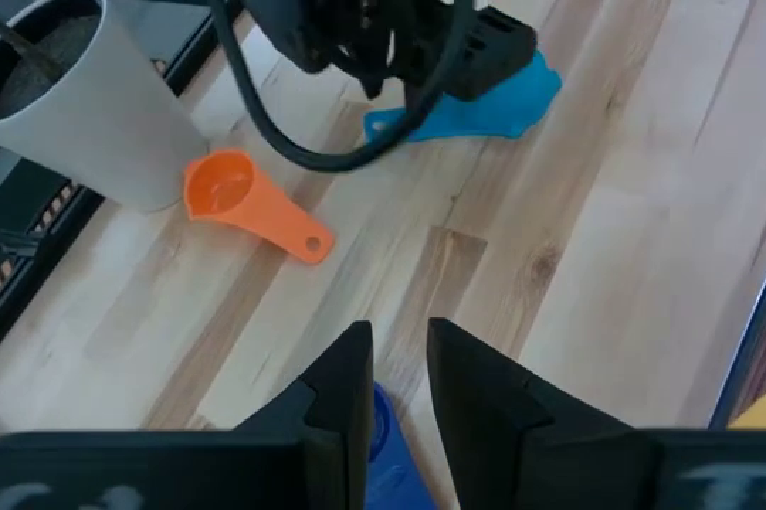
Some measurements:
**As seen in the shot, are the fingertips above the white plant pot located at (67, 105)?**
no

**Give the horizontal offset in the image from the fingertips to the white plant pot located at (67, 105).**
20.0 cm to the left

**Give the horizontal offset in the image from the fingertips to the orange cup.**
9.3 cm to the left

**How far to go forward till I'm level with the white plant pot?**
about 21.8 cm

